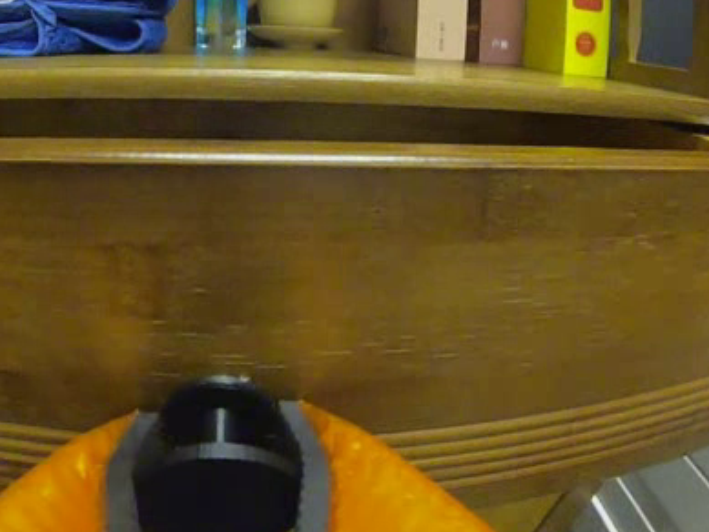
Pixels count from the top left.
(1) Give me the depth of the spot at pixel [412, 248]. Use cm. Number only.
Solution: 15.0
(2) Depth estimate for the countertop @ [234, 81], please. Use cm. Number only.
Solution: 22.8
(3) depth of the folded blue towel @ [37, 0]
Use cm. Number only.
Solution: 26.8
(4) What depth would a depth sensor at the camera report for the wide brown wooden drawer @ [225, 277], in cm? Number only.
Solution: 14.2
